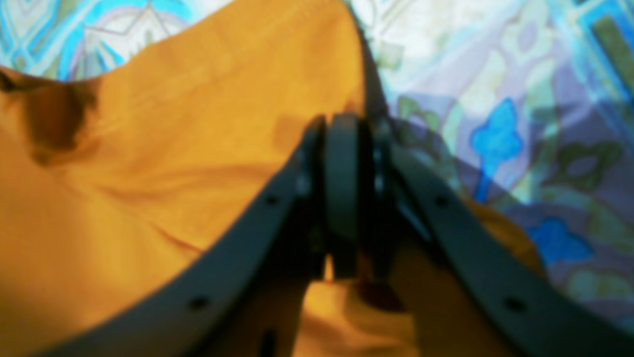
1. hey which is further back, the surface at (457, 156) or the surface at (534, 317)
the surface at (457, 156)
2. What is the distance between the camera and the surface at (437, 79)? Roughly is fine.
10 cm
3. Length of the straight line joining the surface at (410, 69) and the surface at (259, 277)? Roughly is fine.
7 cm
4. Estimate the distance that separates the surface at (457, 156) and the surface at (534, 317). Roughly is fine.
5 cm
